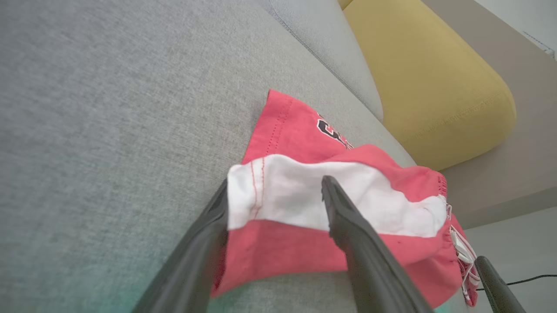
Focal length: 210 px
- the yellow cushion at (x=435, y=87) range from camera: 68.7 cm.
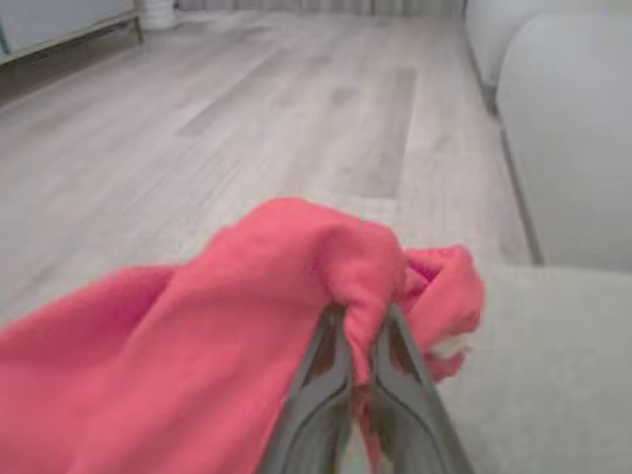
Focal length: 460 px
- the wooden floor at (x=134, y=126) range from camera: 158.1 cm.
